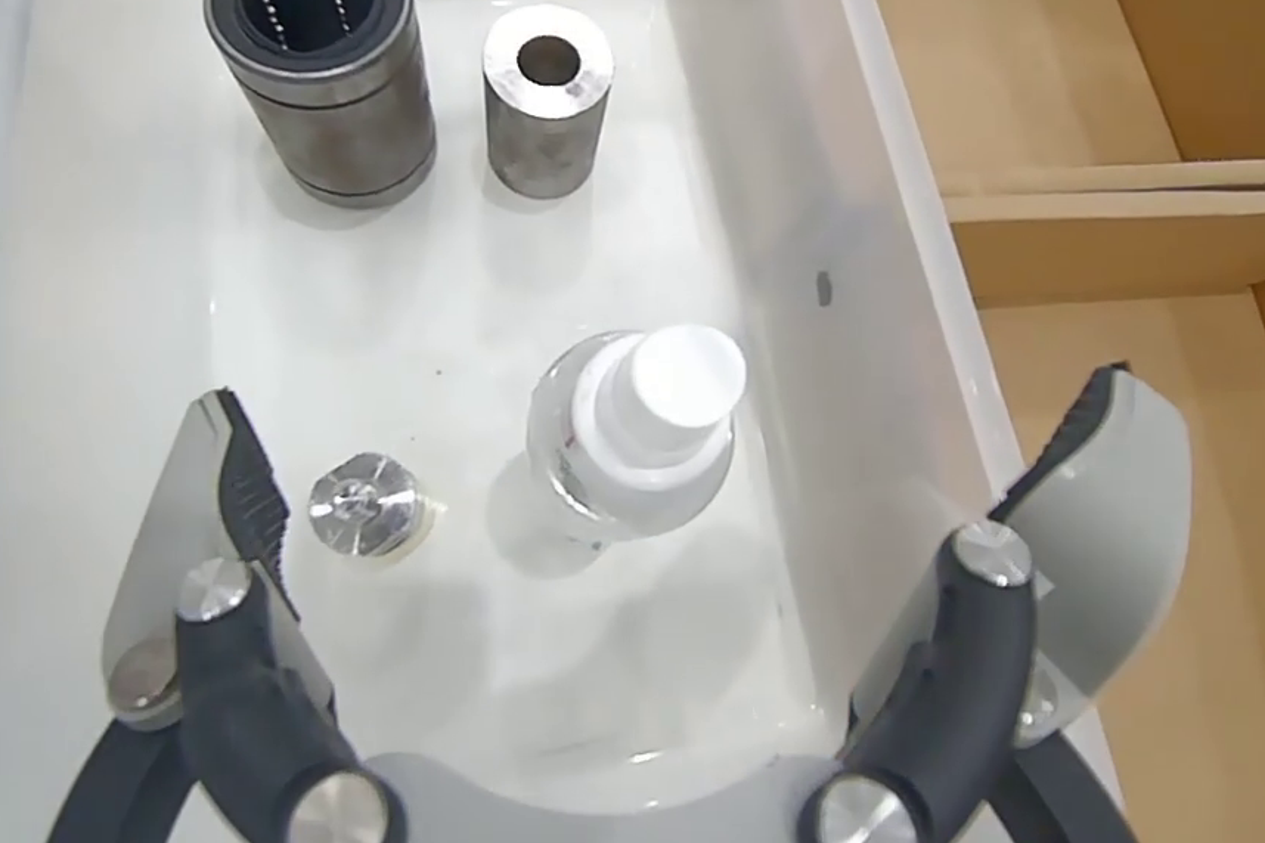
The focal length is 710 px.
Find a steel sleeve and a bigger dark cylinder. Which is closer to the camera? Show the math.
Steel sleeve: at (552, 104), depth ≈ 20.0 cm
Bigger dark cylinder: at (318, 65), depth ≈ 17.0 cm
Compare the depths: 17.0 < 20.0
Closer to the camera: bigger dark cylinder
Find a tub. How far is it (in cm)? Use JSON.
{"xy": [880, 81], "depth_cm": 16.1}
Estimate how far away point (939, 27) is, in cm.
29.2
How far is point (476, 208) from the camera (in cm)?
24.3
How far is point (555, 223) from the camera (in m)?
0.246
